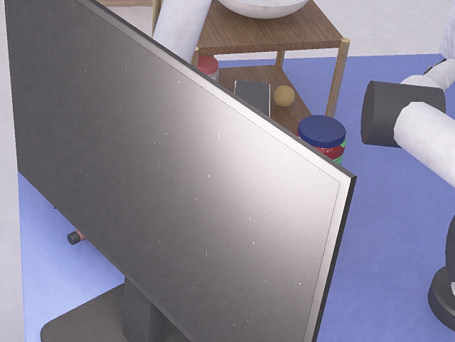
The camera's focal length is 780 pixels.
Prompt: So is the ball at (284, 95) further from the camera than 2 m, would you say? Write 1 for yes and 0 for no.
Response: 0

Prompt: Guess how far point (193, 40) is from the lens. [meters] No need to be exact. Reply in plain English.
Response: Roughly 1.2 m from the viewpoint.

Prompt: how far away is point (124, 103) from the camera in this shot
[meters] No need to be exact. Reply in plain English.
Response: It's about 0.8 m away.

Prompt: Does the camera see point (293, 104) from a shorter distance than point (441, 65)? Write 1 for yes and 0 for no.
Response: 0

Prompt: Figure out the depth difference between point (238, 93) and the closer point (397, 291)
[meters] No need to be exact. Reply in plain English.
Response: Just about 0.4 m.

Prompt: Please report the distance between the lens and point (405, 39). [meters] No need to be exact. Reply in plain English.
Response: 3.7 m or so.

